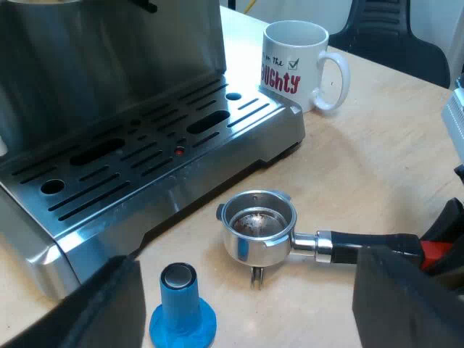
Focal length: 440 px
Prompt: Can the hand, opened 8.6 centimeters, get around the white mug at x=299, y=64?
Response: No

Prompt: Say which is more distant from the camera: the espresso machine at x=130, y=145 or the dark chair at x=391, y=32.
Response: The dark chair

